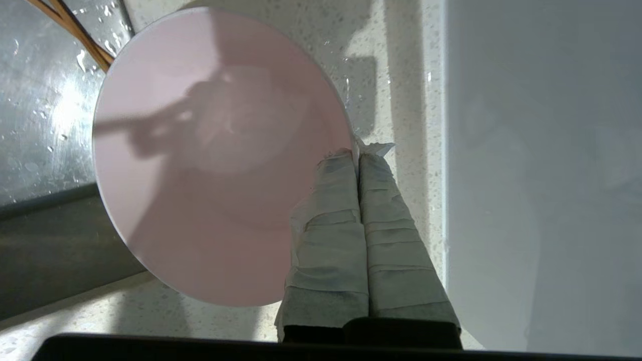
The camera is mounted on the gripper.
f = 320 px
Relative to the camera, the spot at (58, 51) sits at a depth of 33.3 cm.
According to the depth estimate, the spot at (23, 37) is 32.3 cm from the camera.
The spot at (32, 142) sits 34.2 cm from the camera.
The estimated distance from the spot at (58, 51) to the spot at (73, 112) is 6.3 cm.
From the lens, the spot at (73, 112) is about 34.7 cm away.
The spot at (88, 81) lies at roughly 34.5 cm from the camera.
